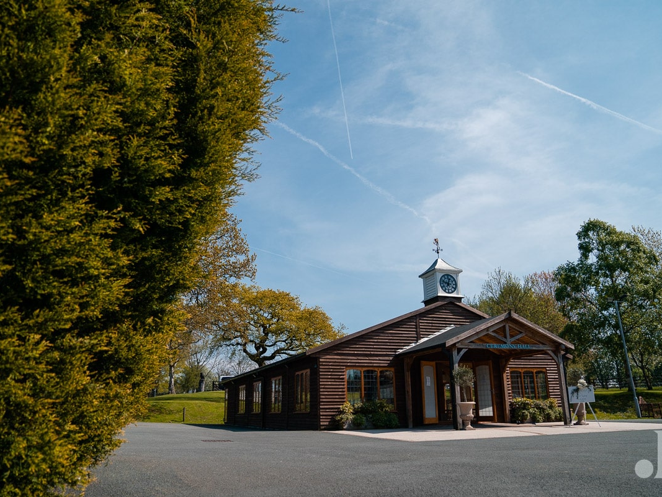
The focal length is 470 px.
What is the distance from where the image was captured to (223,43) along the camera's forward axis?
5806 mm

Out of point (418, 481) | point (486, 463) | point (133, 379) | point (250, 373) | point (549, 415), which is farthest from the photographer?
point (250, 373)

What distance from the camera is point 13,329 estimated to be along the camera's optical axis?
3.65m

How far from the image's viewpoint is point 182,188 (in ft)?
17.5

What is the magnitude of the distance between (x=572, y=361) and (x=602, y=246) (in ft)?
31.8

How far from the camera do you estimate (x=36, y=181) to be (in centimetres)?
392

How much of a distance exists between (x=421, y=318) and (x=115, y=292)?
1797 cm

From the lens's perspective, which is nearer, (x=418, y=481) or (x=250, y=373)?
(x=418, y=481)

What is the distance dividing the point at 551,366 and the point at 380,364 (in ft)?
29.6

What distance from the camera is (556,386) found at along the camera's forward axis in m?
22.5

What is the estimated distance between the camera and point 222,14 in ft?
20.0

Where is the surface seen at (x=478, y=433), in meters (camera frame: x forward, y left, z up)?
(14.34, -4.46, -5.61)

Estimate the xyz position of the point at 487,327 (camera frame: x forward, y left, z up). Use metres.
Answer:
(16.63, -5.52, -2.79)

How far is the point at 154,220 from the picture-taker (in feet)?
16.9

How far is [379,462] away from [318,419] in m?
11.0

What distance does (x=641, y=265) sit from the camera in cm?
3325

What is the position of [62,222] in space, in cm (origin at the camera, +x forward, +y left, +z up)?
(395, 227, 22)

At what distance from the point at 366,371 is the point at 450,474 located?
1317cm

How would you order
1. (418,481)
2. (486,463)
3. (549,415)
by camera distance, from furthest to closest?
(549,415) > (486,463) > (418,481)

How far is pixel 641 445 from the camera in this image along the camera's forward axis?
30.7ft

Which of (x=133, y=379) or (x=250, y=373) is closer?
(x=133, y=379)

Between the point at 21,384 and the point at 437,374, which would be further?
the point at 437,374

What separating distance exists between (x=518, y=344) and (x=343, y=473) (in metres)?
12.5
